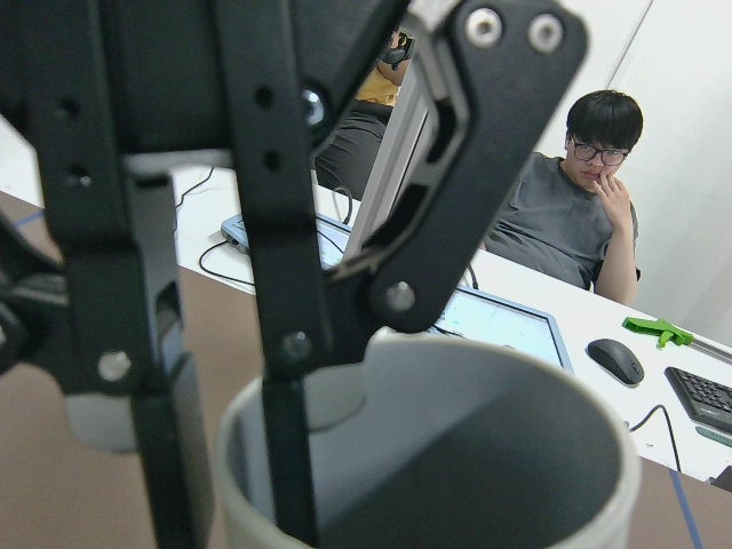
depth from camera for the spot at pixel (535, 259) It's 1.471 meters away.
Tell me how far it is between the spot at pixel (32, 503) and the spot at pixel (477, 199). Close to 0.393 meters.
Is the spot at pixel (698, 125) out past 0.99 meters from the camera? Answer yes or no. Yes
